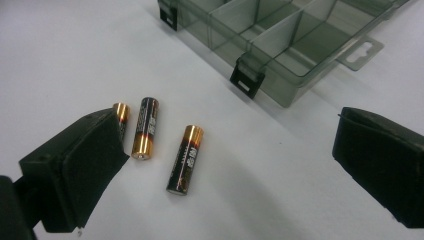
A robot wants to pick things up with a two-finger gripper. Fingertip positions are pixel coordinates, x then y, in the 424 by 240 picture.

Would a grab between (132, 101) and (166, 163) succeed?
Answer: No

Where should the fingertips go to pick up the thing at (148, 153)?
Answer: [[140, 170], [153, 96]]

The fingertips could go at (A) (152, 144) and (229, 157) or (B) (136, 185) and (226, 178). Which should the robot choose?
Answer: B

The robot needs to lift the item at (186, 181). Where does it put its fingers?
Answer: [[164, 155], [211, 165]]

